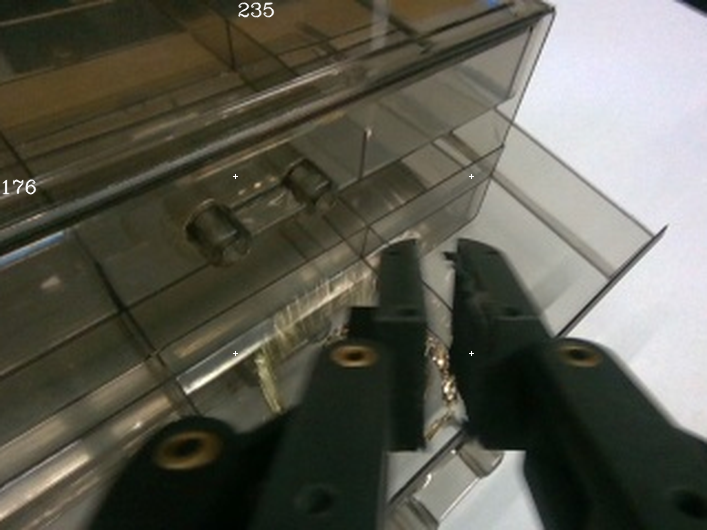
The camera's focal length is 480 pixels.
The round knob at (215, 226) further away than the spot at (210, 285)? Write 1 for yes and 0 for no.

0

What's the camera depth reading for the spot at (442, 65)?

130 millimetres.

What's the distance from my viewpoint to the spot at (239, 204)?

110 millimetres.

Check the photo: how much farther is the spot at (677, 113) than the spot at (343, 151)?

181 millimetres.

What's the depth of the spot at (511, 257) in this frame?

222 millimetres.

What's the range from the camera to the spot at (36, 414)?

120 millimetres.

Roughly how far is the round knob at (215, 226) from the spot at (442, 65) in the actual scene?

75 millimetres.

